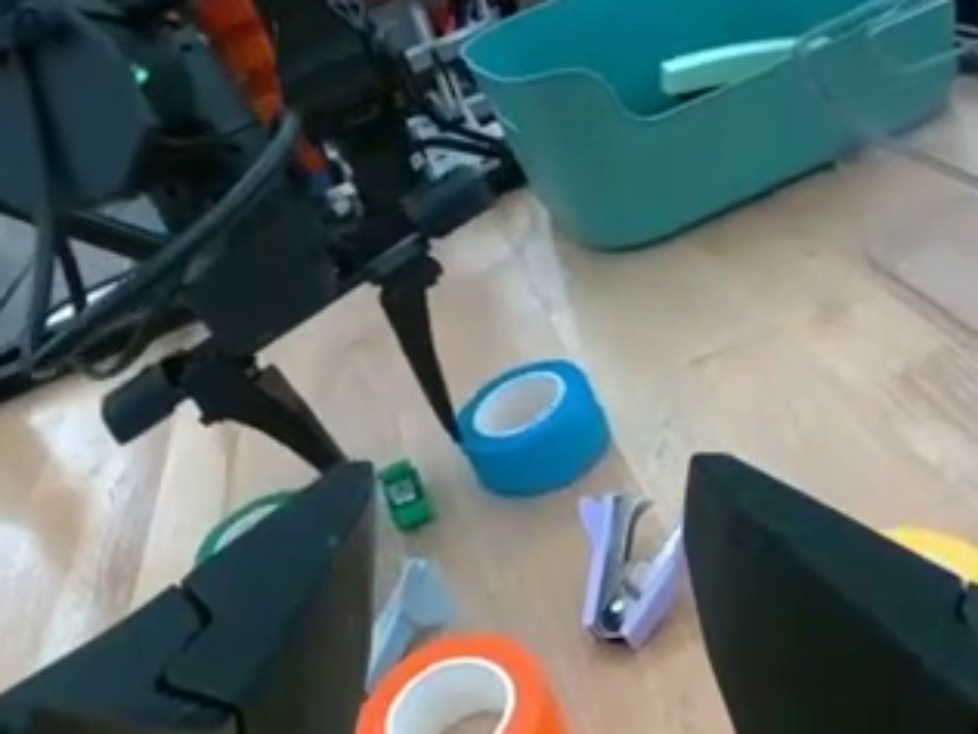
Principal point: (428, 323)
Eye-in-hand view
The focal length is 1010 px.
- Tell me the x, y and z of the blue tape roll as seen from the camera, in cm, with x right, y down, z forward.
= [4.5, 4.0, 45.3]
